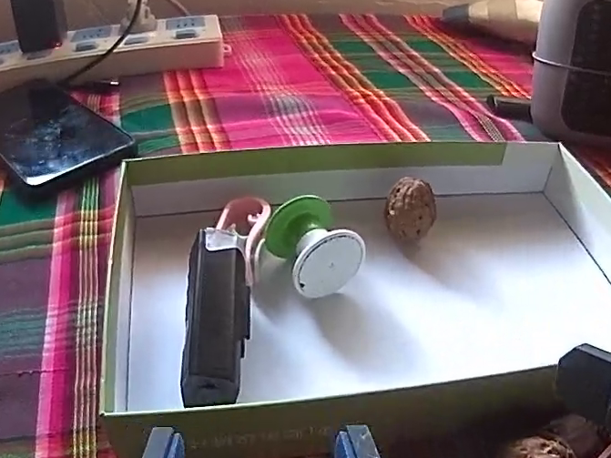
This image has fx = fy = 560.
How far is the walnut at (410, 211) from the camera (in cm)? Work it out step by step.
True span ~ 3.0 cm
Edges: (410, 177), (410, 241)
Apparent span = 241 - 177 = 64 px
Depth = focal length * true span / apparent span = 560 * 3.0 / 64 = 26.2 cm
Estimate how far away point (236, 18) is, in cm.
52.5
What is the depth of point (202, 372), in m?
0.18
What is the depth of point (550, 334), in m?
0.23
